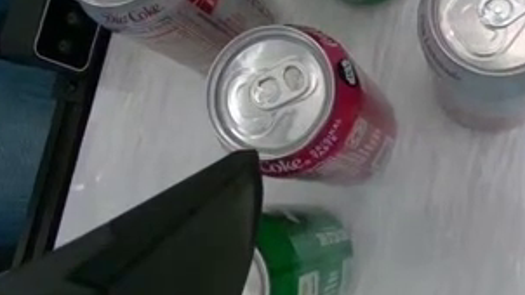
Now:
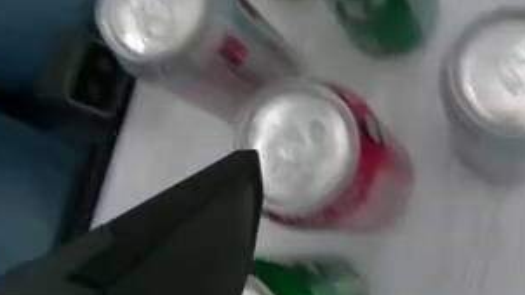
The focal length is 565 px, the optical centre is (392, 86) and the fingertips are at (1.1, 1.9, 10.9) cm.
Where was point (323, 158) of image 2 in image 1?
[300, 105]
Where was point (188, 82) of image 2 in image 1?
[159, 30]
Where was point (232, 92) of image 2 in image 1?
[204, 40]
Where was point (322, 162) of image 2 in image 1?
[299, 109]
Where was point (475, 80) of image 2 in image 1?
[455, 21]
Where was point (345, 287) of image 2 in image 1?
[327, 237]
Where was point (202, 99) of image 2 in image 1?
[174, 48]
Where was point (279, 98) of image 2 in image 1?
[253, 44]
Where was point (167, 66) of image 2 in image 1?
[135, 14]
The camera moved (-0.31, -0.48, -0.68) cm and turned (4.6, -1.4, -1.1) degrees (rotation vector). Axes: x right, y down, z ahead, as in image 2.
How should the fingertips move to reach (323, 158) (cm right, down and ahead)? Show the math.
In image 1: (300, 105)
Lens distortion: small
Without the rotation = (300, 105) rotated by (-4.6, 1.4, 1.1) degrees = (313, 149)
Disparity in x = 313 − 323 = -10 px
Pixels from centre = 313 − 392 = -79 px
Depth = (focal length × move right − pixels from centre × move ahead) / disparity = (565 × (-0.31) − (-79) × (-0.68)) / (-10) = (-175.15 − 53.72) / (-10) = -228.87 / (-10) = 22.9 cm
Right of the camera = (x − centre x) × depth / focal length = (323 − 392) × 22.9 / 565 = -2.8 cm
Down from the camera = (y − centre y) × depth / focal length = (158 − 86) × 22.9 / 565 = 2.9 cm
From the fingertips = (right, down, depth) − fingertips = (-2.8, 2.9, 22.9) − (1.1, 1.9, 10.9) = (-3.9, 1.0, 12.0) cm
Between the fingers? no
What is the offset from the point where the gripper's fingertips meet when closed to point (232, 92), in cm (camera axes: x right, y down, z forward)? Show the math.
In image 1: (204, 40)
Lens distortion: small, but the shift is too small to rely on once the turn is undone
Depth ≈ 29.9 cm
Right of the camera = (x − centre x) × depth / focal length = (232 − 392) × 29.9 / 565 = -8.5 cm
Down from the camera = (y − centre y) × depth / focal length = (92 − 86) × 29.9 / 565 = 0.3 cm
From the fingertips = (right, down, depth) − fingertips = (-8.5, 0.3, 29.9) − (1.1, 1.9, 10.9) = (-9.6, -1.6, 19.0) cm
Between the fingers? no
